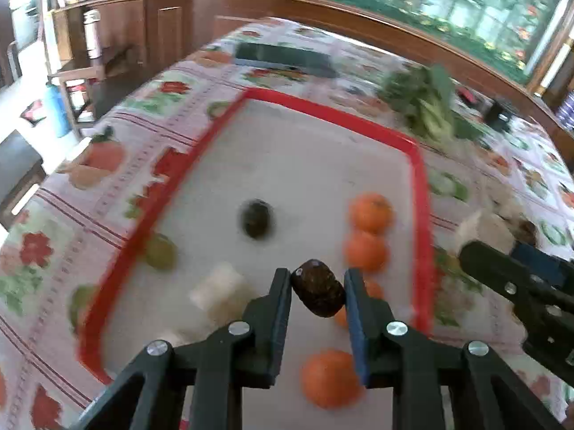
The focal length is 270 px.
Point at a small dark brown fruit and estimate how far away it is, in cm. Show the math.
Position in the image: (318, 294)
Edge pixels: (302, 302), (335, 276)
Span in the image = sqrt((335 - 302)^2 + (302 - 276)^2) = 42 px
Real span: about 1.9 cm
Distance = focal length * real span / span in the image = 270 * 1.9 / 42 = 12.2 cm
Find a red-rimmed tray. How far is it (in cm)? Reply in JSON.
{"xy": [249, 95], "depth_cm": 27.6}
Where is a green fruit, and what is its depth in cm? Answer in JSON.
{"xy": [161, 252], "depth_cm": 15.7}
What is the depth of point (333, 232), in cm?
21.7
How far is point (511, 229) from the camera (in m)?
0.280
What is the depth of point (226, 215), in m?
0.202
